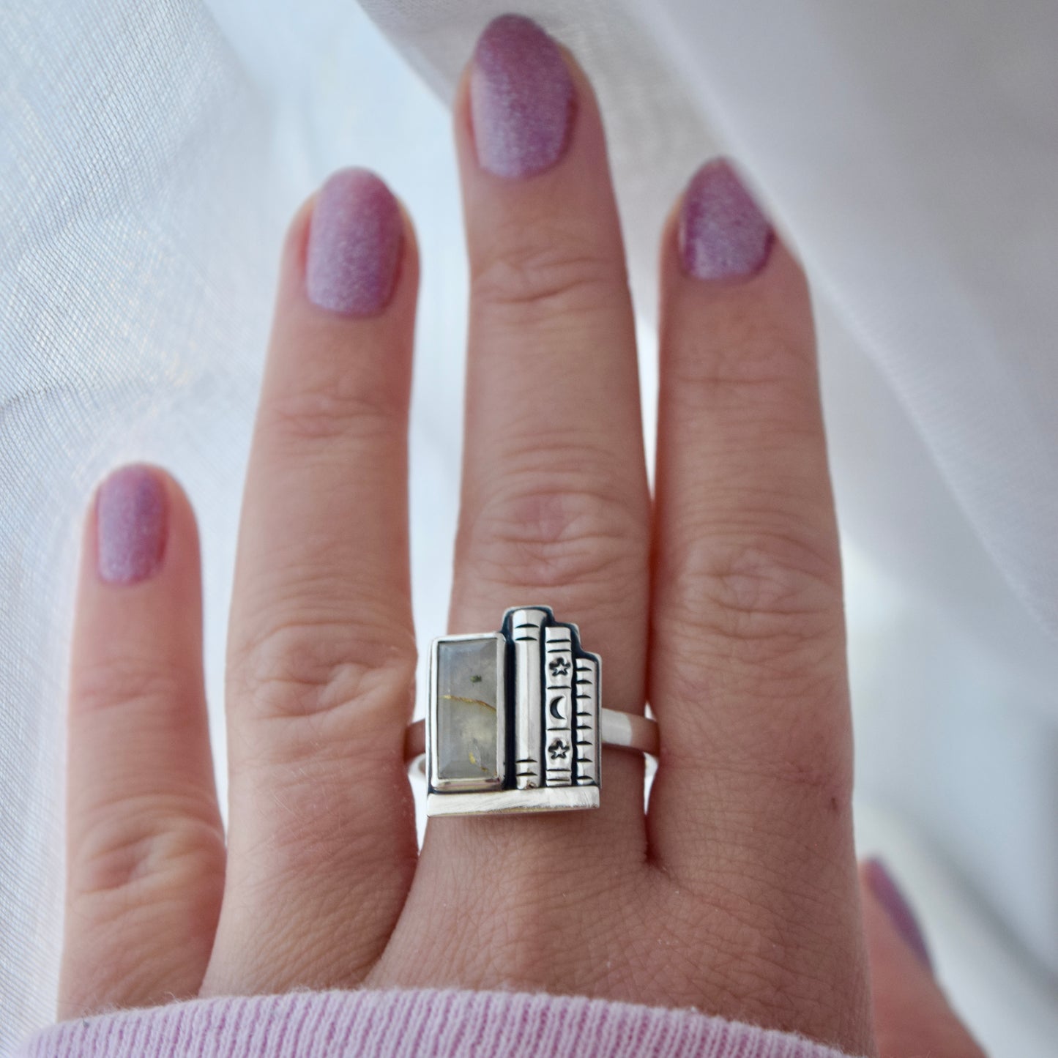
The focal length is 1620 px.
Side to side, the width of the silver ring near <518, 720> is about 0.021 metres.
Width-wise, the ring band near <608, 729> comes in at 0.003 metres.
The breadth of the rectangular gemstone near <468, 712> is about 0.005 metres.
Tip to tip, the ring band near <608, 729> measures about 0.022 metres.
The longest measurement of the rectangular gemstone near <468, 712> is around 0.012 metres.
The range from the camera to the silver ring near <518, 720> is 0.133 metres.
